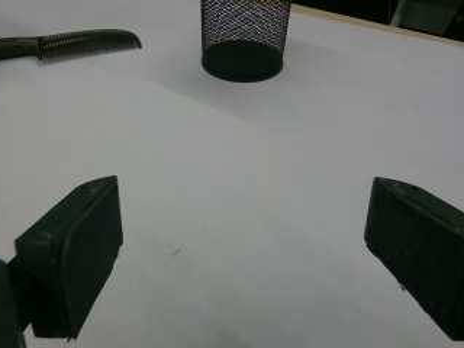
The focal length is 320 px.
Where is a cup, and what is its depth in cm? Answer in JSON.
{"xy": [244, 25], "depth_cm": 26.0}
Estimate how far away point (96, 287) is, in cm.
7.7
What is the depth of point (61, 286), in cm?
6.2
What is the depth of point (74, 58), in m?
0.326
